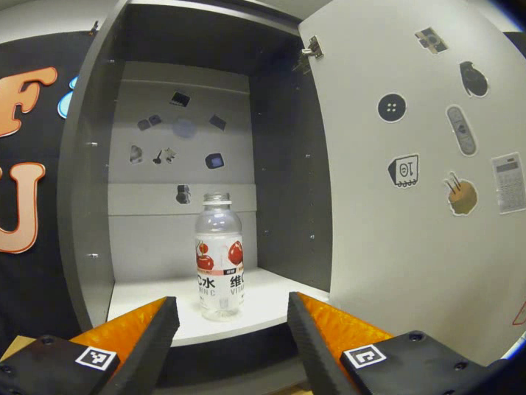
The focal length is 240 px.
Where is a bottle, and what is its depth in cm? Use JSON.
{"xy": [220, 261], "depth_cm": 27.7}
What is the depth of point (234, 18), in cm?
33.5
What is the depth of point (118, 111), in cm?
48.9
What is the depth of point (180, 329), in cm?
25.6
